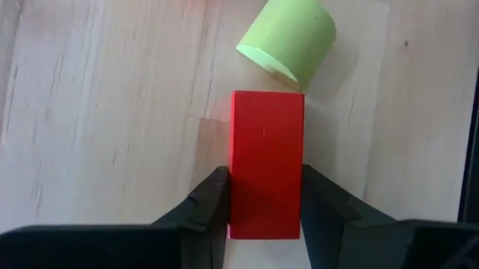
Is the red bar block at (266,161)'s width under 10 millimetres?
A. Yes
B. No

B.

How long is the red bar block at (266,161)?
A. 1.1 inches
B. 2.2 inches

B.

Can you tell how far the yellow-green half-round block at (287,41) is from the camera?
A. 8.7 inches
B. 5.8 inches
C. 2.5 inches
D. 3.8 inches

D.

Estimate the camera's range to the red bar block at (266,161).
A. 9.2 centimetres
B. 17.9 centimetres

A.

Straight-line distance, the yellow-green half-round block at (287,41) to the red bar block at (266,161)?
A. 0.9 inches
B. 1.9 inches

B.

